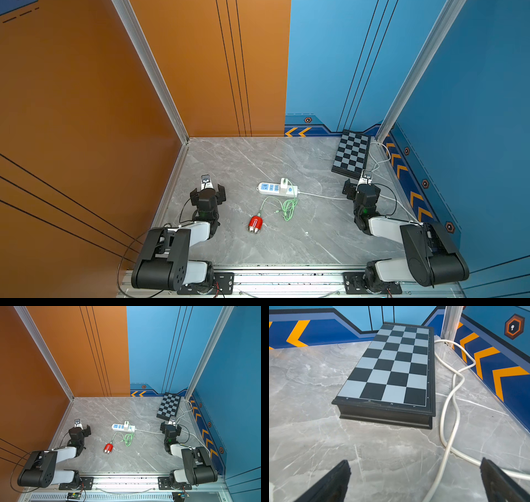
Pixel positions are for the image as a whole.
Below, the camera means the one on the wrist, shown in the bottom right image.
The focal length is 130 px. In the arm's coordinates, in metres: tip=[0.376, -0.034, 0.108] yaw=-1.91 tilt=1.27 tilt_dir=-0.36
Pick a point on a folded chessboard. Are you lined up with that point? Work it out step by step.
Folded chessboard: pixel (394, 367)
Spot straight below the gripper: (411, 497)
Error right in the picture ≈ -0.042 m
Error up in the picture ≈ 0.192 m
Picture right, in the arm's axes = (cos(yaw), sin(yaw)) = (cos(-1.91), sin(-1.91)) = (-0.333, -0.943)
Picture up, in the arm's axes = (-sin(yaw), cos(yaw)) = (0.943, -0.333)
Move = error right · picture right + error up · picture up = -0.042 · (-0.333, -0.943) + 0.192 · (0.943, -0.333) = (0.195, -0.024) m
Goal = tip + move = (0.376, -0.034) + (0.195, -0.024) = (0.571, -0.058) m
Length of the move = √(0.195² + (-0.024)²) = 0.196 m
Lined up (within 0.02 m)? 0.196 ≥ 0.02, so no
